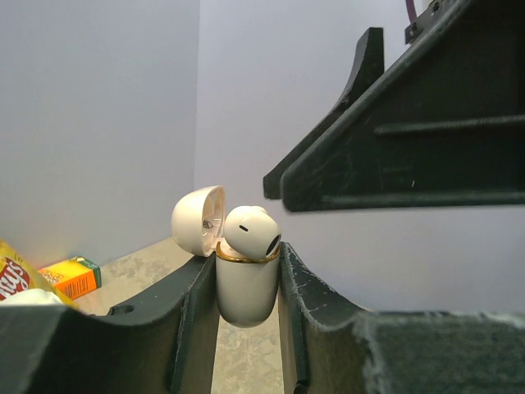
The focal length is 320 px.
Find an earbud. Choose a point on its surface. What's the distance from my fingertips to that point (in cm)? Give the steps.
Where the fingertips would meet: at (250, 252), depth ~ 14.8 cm
Earbud: at (252, 233), depth ~ 10.1 cm
Ahead = object depth - fingertip depth = 10.1 - 14.8 = -4.7 cm
Right of the fingertips ~ 0.3 cm
Down from the fingertips ~ -1.4 cm
Total distance = sqrt(ahead**2 + right**2 + down**2) = sqrt((-4.7)**2 + 0.3**2 + (-1.4)**2) = 4.9 cm
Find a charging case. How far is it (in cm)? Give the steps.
Position in the image: (247, 282)
Edge pixels: (195, 191), (270, 313)
Apparent size = sqrt((270 - 195)**2 + (313 - 191)**2) = 143 px
Physical size ~ 5.0 cm
Depth = focal length * physical size / apparent size = 320 * 5.0 / 143 = 11.2 cm
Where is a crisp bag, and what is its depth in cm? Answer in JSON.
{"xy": [19, 277], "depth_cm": 45.5}
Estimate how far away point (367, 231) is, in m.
0.699
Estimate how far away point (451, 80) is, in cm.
9.4
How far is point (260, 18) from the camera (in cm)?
71.4
